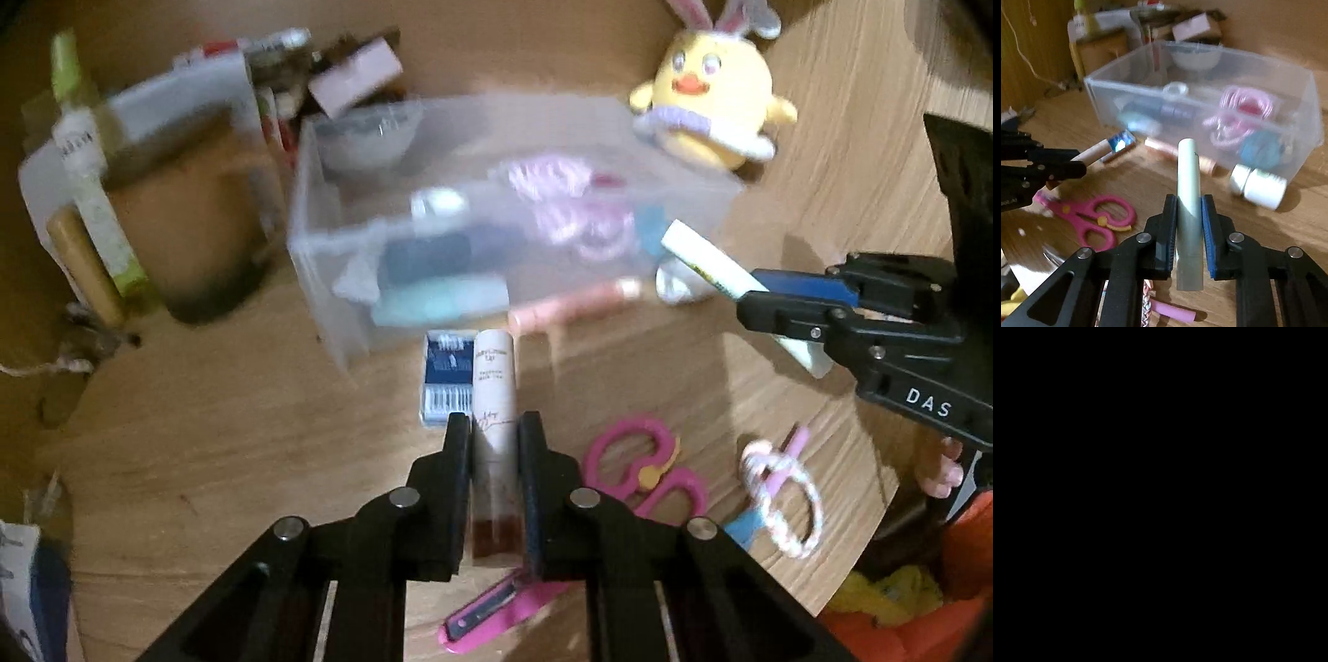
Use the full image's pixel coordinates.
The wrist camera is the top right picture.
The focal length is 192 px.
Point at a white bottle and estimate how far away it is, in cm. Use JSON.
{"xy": [1259, 185], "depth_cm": 15.0}
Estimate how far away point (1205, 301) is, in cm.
11.0
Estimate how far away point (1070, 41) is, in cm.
32.4
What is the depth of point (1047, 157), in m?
0.151
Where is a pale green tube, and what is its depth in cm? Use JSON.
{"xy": [1189, 184], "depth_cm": 11.8}
